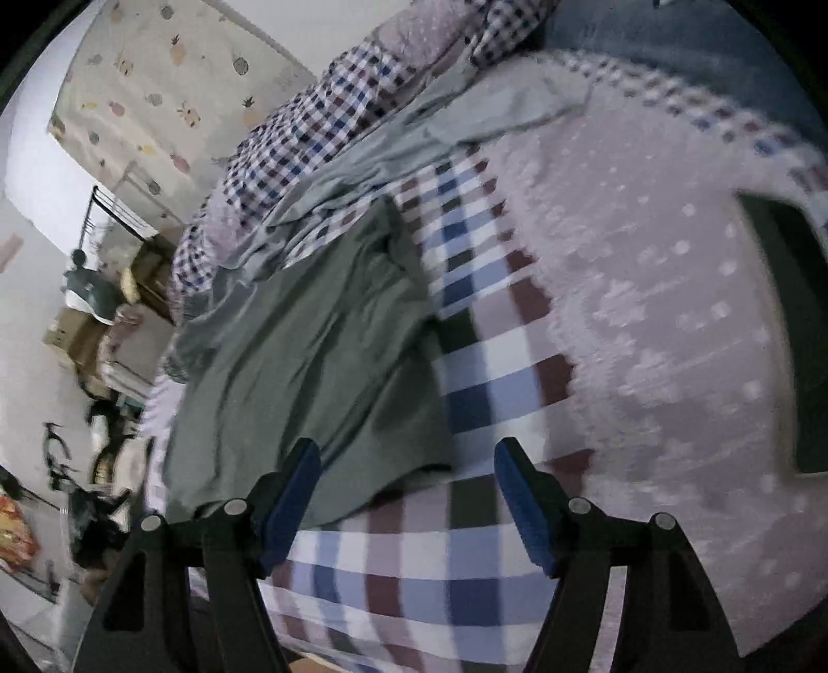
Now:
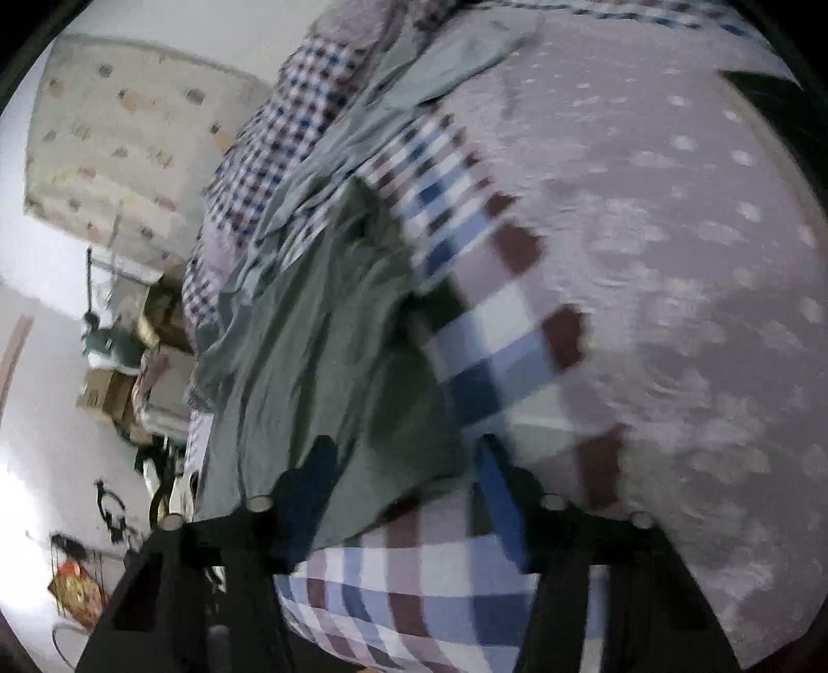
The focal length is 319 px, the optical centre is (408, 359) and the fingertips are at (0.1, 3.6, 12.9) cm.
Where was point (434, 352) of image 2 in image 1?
[441, 369]
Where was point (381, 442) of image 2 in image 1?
[386, 433]
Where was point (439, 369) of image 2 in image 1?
[443, 384]
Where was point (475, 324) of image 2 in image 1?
[484, 353]
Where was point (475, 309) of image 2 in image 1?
[486, 341]
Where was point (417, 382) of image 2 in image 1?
[425, 388]
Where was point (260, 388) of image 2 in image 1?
[252, 367]
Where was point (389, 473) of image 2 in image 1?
[391, 460]
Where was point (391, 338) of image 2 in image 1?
[408, 350]
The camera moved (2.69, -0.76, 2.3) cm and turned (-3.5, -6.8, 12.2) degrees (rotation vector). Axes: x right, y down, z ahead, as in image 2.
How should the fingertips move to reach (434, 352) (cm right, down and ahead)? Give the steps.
Same point in image 1: (441, 369)
Lens distortion: small
Corrected for the turn = (441, 369) rotated by (3.5, 6.8, -12.2) degrees = (479, 338)
Shift in x = 479 - 434 = 45 px
Pixels from centre = 479 - 408 = 71 px
Depth = (focal length × move right - pixels from centre × move ahead) / shift = (319 × 2.69 - 71 × 2.3) / 45 = (858.11 - 163.3) / 45 = 694.81 / 45 = 15.4 cm
Right of the camera = (x - centre x) × depth / focal length = (434 - 408) × 15.4 / 319 = 1.3 cm
Down from the camera = (y - centre y) × depth / focal length = (352 - 359) × 15.4 / 319 = -0.3 cm
Offset = (right, down, depth) - fingertips = (1.3, -0.3, 15.4) - (0.1, 3.6, 12.9) = (1.2, -3.9, 2.5) cm
Would closing now pinch that exact spot? no
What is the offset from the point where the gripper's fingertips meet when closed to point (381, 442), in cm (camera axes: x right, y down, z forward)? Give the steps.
Same point in image 1: (386, 433)
Lens distortion: small
Corrected for the turn = (386, 433) rotated by (3.5, 6.8, -12.2) degrees = (438, 412)
Shift in x = 438 - 381 = 57 px
Pixels from centre = 438 - 408 = 30 px
Depth = (focal length × move right - pixels from centre × move ahead) / shift = (319 × 2.69 - 30 × 2.3) / 57 = (858.11 - 69) / 57 = 789.11 / 57 = 13.8 cm
Right of the camera = (x - centre x) × depth / focal length = (381 - 408) × 13.8 / 319 = -1.2 cm
Down from the camera = (y - centre y) × depth / focal length = (442 - 359) × 13.8 / 319 = 3.6 cm
Offset = (right, down, depth) - fingertips = (-1.2, 3.6, 13.8) - (0.1, 3.6, 12.9) = (-1.3, 0.0, 0.9) cm
Would closing now pinch that exact spot? maybe
